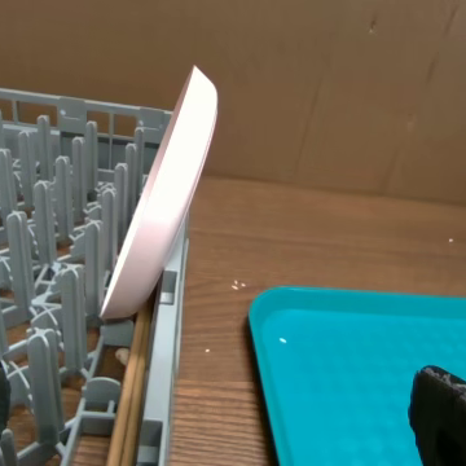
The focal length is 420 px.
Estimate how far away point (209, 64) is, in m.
0.54
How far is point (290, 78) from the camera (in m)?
0.55
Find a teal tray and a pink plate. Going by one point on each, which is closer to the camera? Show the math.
Teal tray: pixel (344, 342), depth ≈ 35.1 cm
Pink plate: pixel (187, 141), depth ≈ 23.0 cm
Depths: 23.0 < 35.1
Closer to the camera: pink plate
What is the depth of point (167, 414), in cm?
15.8
